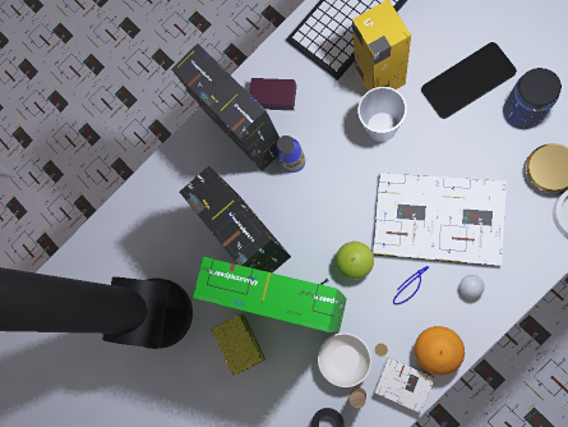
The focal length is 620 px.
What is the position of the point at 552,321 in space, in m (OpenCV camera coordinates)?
(0.703, 0.285, 1.669)

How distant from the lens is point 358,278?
1071 mm

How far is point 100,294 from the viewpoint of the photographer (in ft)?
2.847

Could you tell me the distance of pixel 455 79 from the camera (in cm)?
114.2

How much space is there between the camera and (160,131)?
6.332 ft

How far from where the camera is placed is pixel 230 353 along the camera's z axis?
107.8 cm

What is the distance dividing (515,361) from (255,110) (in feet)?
3.617

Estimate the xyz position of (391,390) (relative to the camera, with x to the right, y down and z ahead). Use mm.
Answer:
(179, 297, 1046)

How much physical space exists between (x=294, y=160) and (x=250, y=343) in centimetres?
32.7

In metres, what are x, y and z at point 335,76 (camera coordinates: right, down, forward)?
(0.094, -0.256, 1.171)

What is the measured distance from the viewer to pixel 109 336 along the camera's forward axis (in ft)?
3.241

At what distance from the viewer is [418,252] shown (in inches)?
42.84

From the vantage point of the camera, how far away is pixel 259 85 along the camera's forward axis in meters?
1.170

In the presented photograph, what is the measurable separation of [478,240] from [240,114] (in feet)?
1.509

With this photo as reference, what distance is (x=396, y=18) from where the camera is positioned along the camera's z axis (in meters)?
0.976
